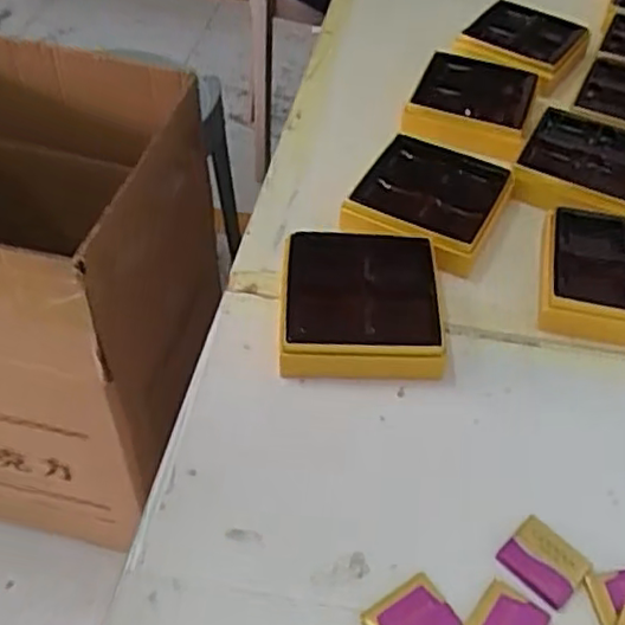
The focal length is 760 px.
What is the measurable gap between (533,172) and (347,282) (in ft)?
0.603

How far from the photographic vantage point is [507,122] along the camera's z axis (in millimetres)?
607

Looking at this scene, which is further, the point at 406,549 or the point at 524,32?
the point at 524,32

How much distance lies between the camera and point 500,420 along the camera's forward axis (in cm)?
44.2

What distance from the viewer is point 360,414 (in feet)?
1.445

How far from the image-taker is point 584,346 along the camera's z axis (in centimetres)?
47.8

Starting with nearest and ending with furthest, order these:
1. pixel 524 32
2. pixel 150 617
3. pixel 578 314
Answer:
pixel 150 617 < pixel 578 314 < pixel 524 32

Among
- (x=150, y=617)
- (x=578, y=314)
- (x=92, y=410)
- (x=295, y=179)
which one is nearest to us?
(x=150, y=617)

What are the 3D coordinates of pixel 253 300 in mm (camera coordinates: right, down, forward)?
(-38, -8, 498)

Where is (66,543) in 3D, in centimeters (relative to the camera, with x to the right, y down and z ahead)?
(-36.7, 34.8, 117.1)

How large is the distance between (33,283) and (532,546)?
0.536 meters

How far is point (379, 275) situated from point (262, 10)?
1.858 meters

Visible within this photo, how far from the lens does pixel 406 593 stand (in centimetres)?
36.8

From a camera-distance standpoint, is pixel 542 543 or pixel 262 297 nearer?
pixel 542 543

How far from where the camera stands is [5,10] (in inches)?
100.00

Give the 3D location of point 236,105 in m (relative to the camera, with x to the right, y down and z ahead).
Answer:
(-0.213, -0.582, 2.158)

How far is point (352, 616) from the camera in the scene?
1.196 ft

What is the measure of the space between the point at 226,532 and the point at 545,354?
0.735ft

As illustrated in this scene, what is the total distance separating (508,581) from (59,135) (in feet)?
3.001

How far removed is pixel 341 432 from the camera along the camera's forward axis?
431 millimetres

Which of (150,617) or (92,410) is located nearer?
(150,617)

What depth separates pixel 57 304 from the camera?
29.58 inches

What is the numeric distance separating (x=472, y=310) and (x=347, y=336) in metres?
0.101
